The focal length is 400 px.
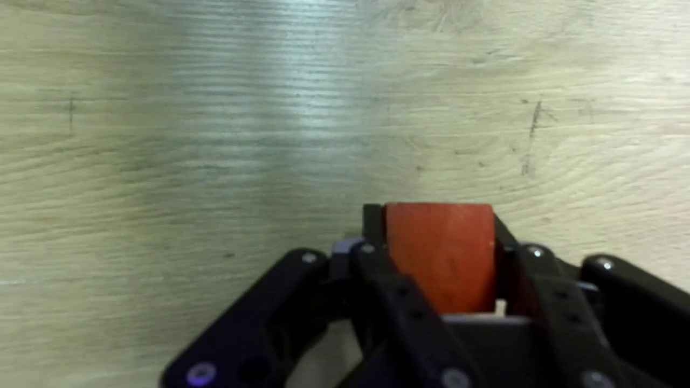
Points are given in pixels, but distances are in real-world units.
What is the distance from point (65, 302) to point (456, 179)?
0.199m

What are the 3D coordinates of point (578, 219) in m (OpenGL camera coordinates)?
(0.132, -0.014, -0.226)

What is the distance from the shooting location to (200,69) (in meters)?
0.197

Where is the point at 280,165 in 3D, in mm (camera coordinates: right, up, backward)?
(-34, 15, -200)

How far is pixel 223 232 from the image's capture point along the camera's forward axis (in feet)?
0.634

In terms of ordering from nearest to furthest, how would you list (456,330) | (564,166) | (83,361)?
(456,330) → (83,361) → (564,166)

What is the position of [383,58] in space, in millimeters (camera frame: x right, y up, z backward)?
(19, 74, -213)

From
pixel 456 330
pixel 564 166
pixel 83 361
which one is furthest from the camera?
pixel 564 166

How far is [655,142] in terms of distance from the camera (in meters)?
0.237

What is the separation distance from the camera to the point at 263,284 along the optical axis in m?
0.106

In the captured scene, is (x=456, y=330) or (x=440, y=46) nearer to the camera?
(x=456, y=330)

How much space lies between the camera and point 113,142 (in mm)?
188

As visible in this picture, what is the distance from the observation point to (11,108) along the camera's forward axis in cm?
18.2

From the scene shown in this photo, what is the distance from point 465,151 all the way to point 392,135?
0.042 meters

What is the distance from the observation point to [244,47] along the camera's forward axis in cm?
20.1

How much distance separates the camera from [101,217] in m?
0.185

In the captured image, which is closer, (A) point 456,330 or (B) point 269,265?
(A) point 456,330

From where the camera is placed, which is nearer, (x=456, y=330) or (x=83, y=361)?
(x=456, y=330)

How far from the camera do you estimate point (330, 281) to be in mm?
117

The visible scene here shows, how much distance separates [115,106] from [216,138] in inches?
1.92

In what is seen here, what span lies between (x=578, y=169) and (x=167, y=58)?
9.04 inches

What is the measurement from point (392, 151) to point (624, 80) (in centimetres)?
15.1
